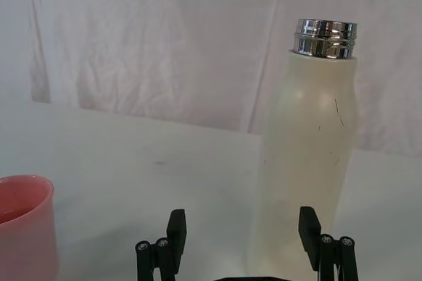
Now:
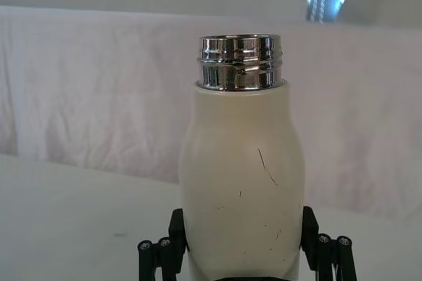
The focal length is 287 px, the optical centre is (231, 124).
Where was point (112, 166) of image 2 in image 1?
[140, 113]
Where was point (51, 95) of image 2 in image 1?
[80, 46]
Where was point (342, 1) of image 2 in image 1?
out of view
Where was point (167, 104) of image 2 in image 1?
[193, 53]
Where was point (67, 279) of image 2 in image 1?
[125, 193]
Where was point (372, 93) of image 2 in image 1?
[389, 39]
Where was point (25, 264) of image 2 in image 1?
[88, 182]
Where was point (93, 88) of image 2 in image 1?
[121, 39]
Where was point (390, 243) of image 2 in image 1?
[399, 173]
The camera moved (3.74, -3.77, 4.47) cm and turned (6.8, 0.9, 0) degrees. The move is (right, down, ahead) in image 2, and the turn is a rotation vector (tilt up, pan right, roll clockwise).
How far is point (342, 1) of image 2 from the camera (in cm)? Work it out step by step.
In image 1: out of view, so can't triangulate
Estimated depth ≈ 65.8 cm
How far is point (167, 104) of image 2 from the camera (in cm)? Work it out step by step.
In image 1: (193, 53)
Lens distortion: small
Without the rotation = (193, 53) rotated by (-6.8, -0.9, 0) degrees = (189, 88)
Parallax in x = 189 - 167 = 22 px
Pixels from centre = 189 - 231 = -42 px
Depth = (focal length × move right - pixels from centre × move ahead) / parallax = (287 × 3.74 - (-42) × 4.47) / 22 = (1073.38 - (-187.74)) / 22 = 1261.12 / 22 = 57.3 cm
